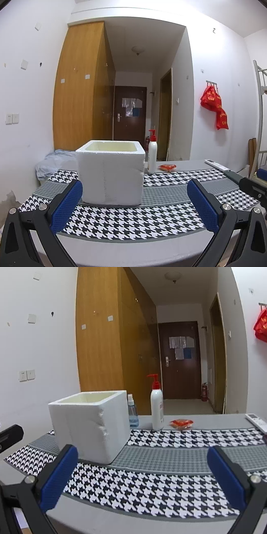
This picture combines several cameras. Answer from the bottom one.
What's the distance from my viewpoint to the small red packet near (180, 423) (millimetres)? 534
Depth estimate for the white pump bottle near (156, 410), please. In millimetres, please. 534
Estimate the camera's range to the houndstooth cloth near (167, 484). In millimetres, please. 281
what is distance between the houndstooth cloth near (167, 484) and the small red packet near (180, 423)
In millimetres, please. 288
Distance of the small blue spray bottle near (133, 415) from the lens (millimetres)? 607
